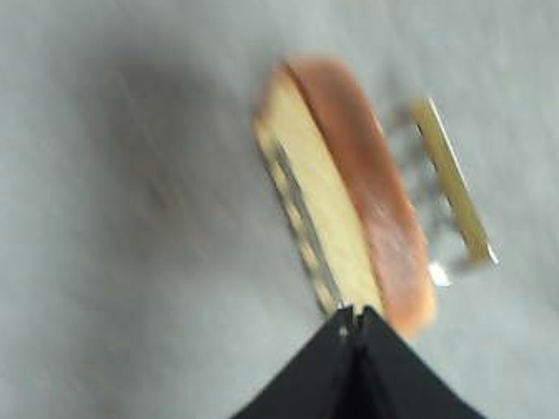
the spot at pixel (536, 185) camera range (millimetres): 409
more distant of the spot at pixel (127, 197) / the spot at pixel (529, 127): spot at pixel (529, 127)
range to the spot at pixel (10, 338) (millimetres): 328
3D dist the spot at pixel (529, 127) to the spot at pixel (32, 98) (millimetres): 260
